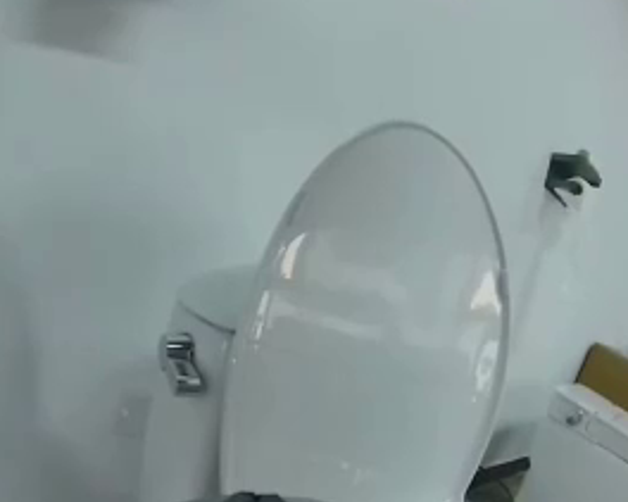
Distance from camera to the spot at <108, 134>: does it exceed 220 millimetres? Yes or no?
yes
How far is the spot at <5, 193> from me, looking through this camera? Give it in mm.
366
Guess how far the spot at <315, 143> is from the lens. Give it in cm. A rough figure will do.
58
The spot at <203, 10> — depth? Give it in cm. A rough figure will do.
46
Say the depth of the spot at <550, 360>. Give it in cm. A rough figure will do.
122
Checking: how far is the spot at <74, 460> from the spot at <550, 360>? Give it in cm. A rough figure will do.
151
